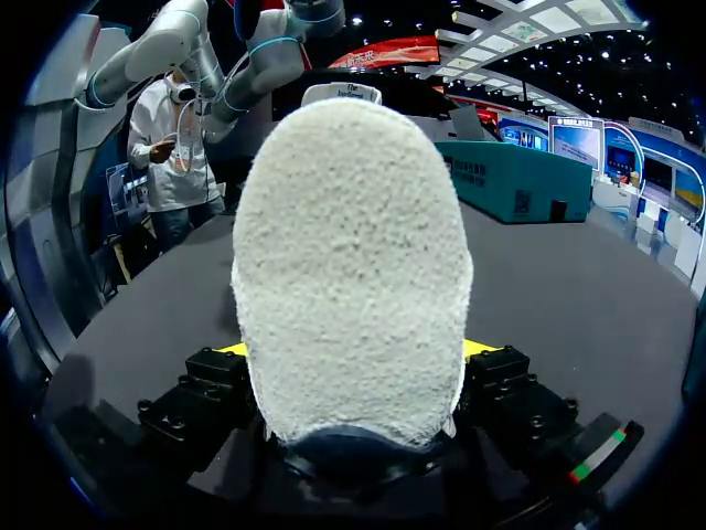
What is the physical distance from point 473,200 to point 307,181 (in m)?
0.485

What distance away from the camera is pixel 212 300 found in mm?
197

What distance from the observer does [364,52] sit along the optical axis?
3681 millimetres

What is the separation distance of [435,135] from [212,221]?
100.08 inches

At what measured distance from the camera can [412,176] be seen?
0.050 m

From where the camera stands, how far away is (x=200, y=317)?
0.173 metres

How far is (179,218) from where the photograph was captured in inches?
30.00

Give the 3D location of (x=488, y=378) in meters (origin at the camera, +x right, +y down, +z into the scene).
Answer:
(0.044, 0.042, 0.061)

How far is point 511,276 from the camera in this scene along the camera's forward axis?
20.7cm

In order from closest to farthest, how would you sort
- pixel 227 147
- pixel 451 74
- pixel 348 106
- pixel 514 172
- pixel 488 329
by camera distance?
1. pixel 348 106
2. pixel 488 329
3. pixel 514 172
4. pixel 227 147
5. pixel 451 74

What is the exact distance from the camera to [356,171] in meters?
0.048

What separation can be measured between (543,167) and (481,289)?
30.7 cm

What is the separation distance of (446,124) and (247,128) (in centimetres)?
225.5

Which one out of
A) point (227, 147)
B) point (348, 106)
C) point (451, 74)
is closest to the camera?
point (348, 106)

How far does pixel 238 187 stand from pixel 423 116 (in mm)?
2193

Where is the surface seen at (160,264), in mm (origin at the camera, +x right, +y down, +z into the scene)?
(-319, 17, 278)

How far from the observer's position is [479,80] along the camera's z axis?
4462 millimetres

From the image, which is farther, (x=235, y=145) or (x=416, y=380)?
(x=235, y=145)

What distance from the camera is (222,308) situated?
0.186 meters

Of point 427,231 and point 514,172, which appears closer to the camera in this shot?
point 427,231

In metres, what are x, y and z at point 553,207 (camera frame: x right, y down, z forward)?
(0.384, -0.092, 0.335)

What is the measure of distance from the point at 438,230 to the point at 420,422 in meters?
0.053

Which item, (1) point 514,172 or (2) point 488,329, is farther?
(1) point 514,172
